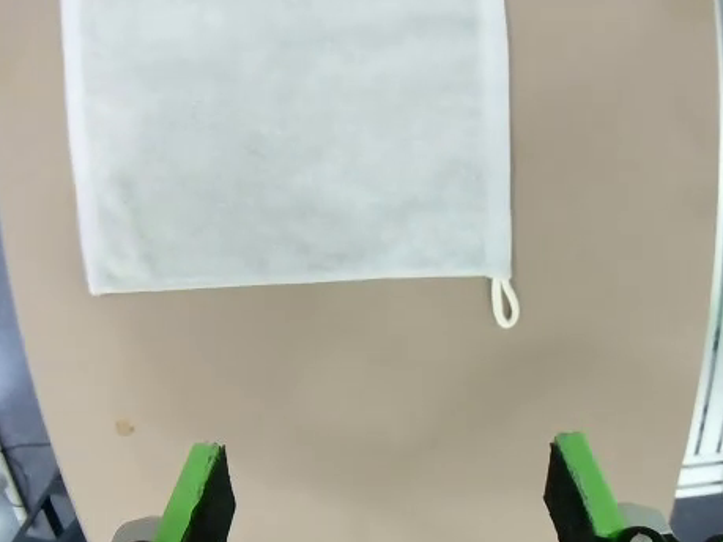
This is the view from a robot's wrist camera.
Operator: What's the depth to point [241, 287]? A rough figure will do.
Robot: around 43 cm
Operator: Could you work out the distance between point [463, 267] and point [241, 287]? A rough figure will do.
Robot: around 17 cm
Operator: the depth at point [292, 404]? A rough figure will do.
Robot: around 45 cm
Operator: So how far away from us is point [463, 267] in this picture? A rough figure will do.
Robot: around 40 cm
